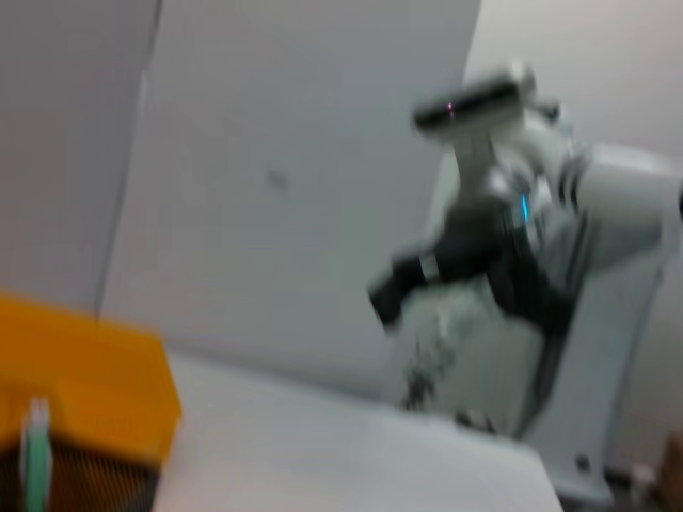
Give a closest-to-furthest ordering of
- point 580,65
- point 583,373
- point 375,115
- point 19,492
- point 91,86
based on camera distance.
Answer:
point 19,492 < point 91,86 < point 375,115 < point 583,373 < point 580,65

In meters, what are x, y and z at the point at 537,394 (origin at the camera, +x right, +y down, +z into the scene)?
(0.634, 0.423, 2.047)

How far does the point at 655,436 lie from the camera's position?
2.901 m

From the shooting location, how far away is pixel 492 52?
251.0 cm

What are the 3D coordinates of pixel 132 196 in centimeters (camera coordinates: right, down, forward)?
(-26.2, -8.1, 85.1)

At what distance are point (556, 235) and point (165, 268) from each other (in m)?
1.454

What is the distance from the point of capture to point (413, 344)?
84.38 inches

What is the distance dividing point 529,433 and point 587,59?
1.445 metres

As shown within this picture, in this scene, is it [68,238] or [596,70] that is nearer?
[68,238]

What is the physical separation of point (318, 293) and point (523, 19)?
206.5 cm

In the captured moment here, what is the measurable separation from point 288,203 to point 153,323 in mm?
242

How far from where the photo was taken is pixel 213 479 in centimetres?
53.6

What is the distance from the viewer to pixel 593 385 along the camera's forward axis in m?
1.999

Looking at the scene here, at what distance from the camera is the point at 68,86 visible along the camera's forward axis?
0.687 metres

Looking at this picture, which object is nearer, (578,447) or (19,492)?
(19,492)

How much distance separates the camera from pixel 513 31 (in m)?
2.513

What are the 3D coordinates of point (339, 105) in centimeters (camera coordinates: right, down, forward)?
(0.7, -19.6, 82.5)

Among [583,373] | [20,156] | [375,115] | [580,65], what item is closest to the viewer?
[20,156]

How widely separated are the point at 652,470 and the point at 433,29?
2745 millimetres

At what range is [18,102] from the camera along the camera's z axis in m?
0.617

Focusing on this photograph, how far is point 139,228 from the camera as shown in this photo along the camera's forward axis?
855 mm

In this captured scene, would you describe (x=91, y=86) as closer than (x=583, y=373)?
Yes

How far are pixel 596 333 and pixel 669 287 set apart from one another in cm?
106.5
